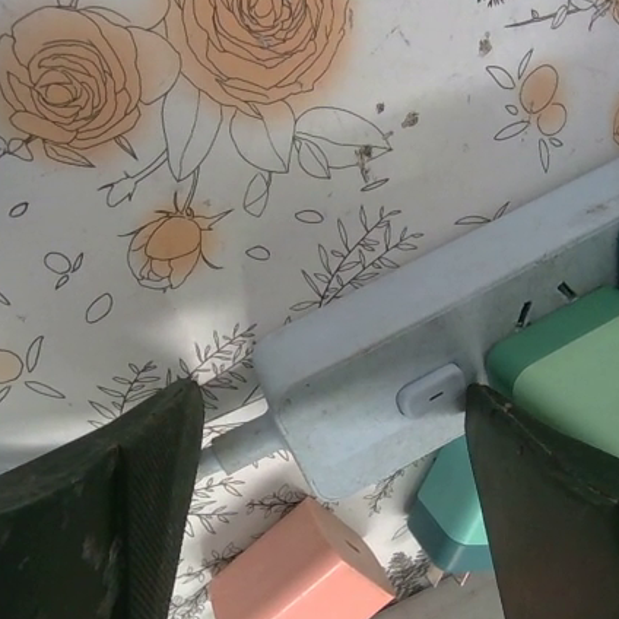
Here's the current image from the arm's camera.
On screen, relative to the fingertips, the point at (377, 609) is lower.
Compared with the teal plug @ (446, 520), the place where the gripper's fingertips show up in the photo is higher.
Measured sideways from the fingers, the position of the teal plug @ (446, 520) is 3.8 centimeters to the right.
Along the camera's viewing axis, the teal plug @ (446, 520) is 18.6 centimeters out.
